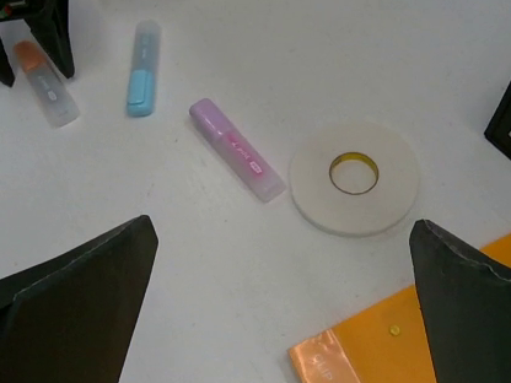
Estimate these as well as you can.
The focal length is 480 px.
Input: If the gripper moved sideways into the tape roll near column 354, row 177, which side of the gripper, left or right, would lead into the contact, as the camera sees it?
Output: right
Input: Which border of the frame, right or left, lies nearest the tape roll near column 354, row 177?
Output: right
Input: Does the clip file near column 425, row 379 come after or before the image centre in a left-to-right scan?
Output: after
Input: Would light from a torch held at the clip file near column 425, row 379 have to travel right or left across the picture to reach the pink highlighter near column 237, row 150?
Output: left
